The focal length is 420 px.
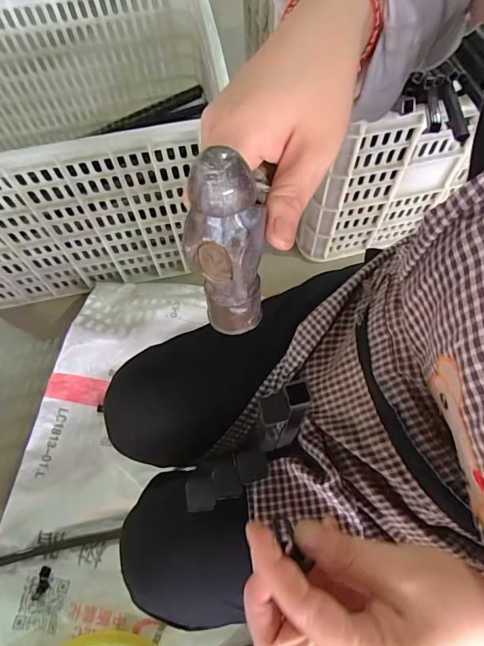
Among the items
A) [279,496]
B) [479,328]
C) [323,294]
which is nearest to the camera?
[479,328]

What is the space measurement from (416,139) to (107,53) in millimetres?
661

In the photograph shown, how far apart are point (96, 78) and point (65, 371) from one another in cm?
64.7

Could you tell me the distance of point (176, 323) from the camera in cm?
87.1

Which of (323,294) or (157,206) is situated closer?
(323,294)

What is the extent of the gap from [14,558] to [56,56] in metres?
0.977

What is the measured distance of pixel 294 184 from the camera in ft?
0.690

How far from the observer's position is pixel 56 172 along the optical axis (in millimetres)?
661

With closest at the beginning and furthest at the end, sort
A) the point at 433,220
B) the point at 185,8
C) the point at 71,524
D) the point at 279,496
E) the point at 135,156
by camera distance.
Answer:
the point at 433,220, the point at 279,496, the point at 135,156, the point at 71,524, the point at 185,8

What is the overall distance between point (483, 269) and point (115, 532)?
76.8 cm

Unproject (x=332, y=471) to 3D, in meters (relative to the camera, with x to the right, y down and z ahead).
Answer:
(0.074, 0.121, 0.329)

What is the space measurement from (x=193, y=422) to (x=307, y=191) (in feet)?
0.877

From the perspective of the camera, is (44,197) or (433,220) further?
(44,197)

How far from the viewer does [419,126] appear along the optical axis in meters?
0.670

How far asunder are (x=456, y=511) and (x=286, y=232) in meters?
0.241

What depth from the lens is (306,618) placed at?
17.9 centimetres

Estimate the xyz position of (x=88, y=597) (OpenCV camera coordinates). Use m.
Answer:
(-0.258, 0.471, 0.700)

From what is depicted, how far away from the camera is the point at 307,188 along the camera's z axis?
21.3cm

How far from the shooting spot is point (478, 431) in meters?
0.197

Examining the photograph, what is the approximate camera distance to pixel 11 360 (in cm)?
91.6

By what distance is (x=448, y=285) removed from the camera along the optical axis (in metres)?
0.217

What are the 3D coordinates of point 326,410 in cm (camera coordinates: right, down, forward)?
(7.6, 8.0, 36.5)

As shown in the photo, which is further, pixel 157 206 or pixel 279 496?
pixel 157 206
